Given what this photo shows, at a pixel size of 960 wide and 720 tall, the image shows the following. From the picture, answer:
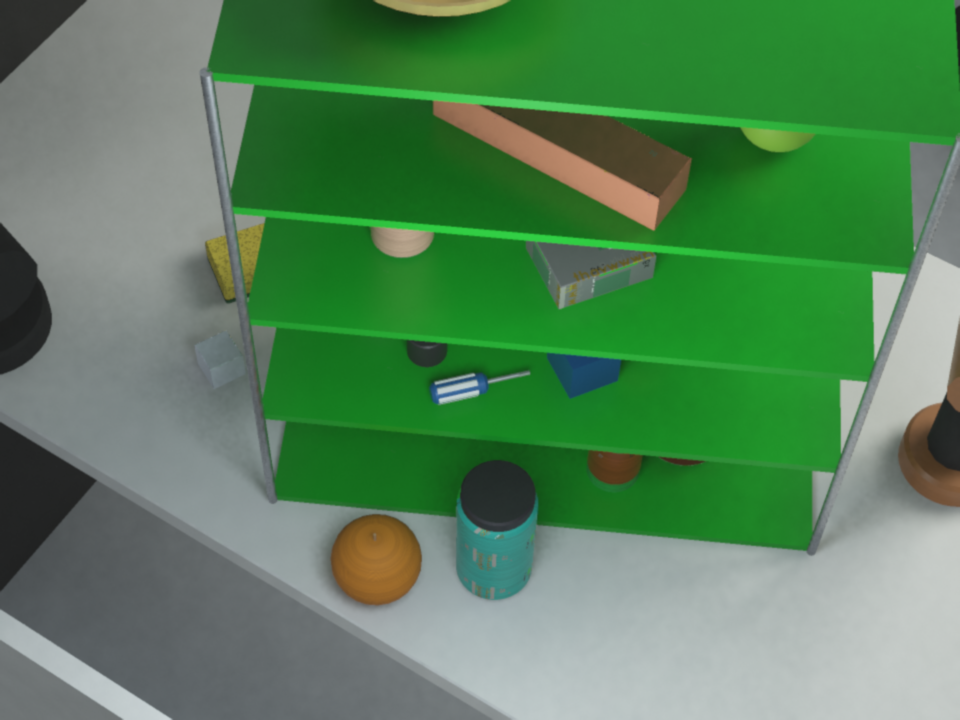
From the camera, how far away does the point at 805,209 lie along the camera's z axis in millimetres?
1385

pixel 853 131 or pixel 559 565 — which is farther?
pixel 559 565

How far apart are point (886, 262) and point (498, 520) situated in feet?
1.37

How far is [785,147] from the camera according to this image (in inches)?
54.67

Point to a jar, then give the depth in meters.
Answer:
(496, 529), 1.586 meters

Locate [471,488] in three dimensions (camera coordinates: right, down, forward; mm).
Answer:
(-7, 112, 1599)

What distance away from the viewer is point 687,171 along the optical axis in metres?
1.37

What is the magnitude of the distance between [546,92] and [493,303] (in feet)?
0.98

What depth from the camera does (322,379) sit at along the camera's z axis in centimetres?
164.6

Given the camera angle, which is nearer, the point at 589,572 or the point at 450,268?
the point at 450,268

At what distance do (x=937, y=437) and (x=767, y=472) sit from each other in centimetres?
16.3

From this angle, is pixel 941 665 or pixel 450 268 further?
pixel 941 665

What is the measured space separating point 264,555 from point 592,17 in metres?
0.67

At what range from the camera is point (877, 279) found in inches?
75.24

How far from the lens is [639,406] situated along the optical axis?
64.41 inches

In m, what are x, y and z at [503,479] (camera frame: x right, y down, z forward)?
(0.020, 0.104, 1.604)

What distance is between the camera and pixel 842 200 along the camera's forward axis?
1.39m

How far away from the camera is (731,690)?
1657 mm
